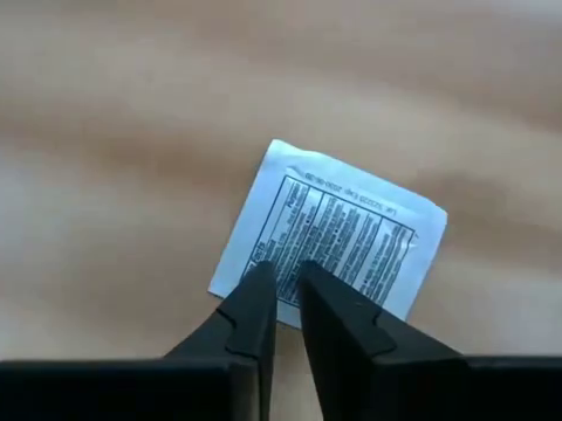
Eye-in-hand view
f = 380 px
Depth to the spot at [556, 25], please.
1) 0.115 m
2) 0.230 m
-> 1
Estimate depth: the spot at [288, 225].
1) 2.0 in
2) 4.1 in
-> 2
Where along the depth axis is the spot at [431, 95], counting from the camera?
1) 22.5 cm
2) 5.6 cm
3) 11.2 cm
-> 3
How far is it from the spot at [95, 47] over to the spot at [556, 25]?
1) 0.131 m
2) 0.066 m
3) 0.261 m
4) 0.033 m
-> 1
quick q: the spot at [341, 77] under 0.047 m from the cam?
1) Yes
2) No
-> 2
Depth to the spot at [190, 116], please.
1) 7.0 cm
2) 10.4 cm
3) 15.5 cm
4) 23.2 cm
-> 2
